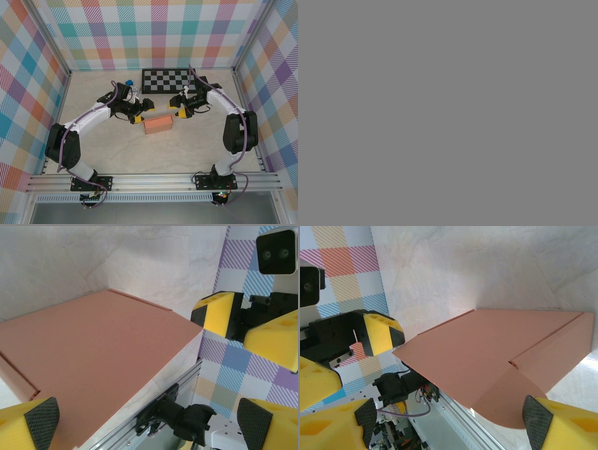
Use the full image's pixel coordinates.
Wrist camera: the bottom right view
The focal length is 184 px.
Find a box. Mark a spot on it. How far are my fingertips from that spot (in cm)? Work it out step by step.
Where the fingertips would meet: at (449, 407), depth ≈ 9.3 cm
Box: at (500, 352), depth ≈ 14.2 cm
Ahead = object depth - fingertip depth = 14.2 - 9.3 = 4.9 cm
Right of the fingertips ≈ 4.0 cm
Down from the fingertips ≈ -2.5 cm
Total distance = √(ahead² + right² + down²) = √(4.9² + 4.0² + (-2.5)²) = 6.8 cm
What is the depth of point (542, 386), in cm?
13.7
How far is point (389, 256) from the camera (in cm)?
52.3
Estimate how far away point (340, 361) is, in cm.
23.8
